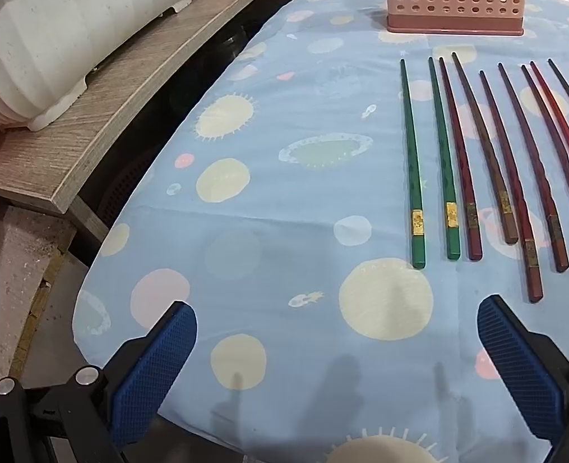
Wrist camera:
How far away does the banding at <417, 221> sit from the point where this was shot? Roughly is fine.
20 cm

What distance is pixel <439, 112> from the camera at? Roughly is fine.
26 cm

Which is nearer to the camera, would you say: pixel <182, 285> or pixel <247, 141>?
pixel <182, 285>

Can you estimate how far pixel <65, 232> is from pixel <247, 141>? Roughly is fine.
23 cm

How far from the camera would you say pixel <372, 457> is? Roughly is fine.
14 cm

Of pixel <243, 256> and pixel <65, 232>, which one is farther from the camera?
pixel <65, 232>

From where this photo was taken, how far away is pixel <82, 174>? Roughly is fine.
25 cm

Say how far pixel <243, 256> is from the banding at <417, 221>. Roughly is fine.
12 cm

